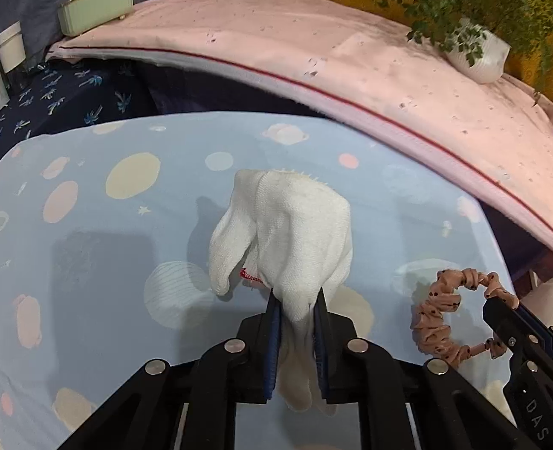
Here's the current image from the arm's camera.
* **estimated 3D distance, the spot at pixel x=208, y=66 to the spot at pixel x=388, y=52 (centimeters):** 31.1
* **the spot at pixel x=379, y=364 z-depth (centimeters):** 6.4
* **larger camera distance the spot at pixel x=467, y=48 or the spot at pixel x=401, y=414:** spot at pixel x=467, y=48
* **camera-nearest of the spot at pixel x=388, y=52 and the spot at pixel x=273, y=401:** spot at pixel x=273, y=401
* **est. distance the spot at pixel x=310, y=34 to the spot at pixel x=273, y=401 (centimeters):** 47.7
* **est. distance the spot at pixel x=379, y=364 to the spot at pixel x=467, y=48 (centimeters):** 63.0
